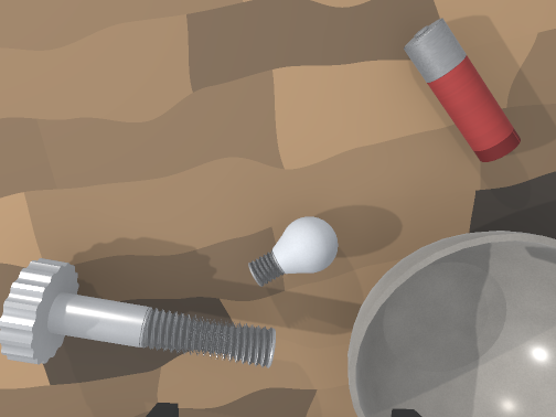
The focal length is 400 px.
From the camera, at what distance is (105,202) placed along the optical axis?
0.197 meters

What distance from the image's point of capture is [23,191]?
19.3cm

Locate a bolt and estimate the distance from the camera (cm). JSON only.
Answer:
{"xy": [110, 321], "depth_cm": 17.7}

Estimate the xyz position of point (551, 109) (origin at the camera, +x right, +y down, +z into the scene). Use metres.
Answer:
(0.129, -0.046, 0.200)

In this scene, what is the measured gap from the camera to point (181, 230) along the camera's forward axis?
20.2 centimetres

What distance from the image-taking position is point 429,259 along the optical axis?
0.163 m

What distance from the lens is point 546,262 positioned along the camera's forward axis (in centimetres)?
19.0

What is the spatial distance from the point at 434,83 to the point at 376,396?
0.153 meters

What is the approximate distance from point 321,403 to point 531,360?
0.114m

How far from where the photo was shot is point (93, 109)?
18.6cm

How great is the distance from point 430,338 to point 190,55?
192mm

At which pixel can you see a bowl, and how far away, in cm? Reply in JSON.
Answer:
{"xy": [485, 346], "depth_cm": 22.4}

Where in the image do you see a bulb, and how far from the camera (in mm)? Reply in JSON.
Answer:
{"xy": [298, 250], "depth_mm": 182}

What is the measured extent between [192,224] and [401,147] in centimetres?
11.0

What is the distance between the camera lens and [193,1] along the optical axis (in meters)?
0.178

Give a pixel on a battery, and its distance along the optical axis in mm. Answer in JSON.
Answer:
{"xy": [462, 92], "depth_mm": 178}

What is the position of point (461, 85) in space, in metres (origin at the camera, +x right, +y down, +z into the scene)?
(0.078, -0.052, 0.177)

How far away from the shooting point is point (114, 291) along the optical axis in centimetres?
20.8
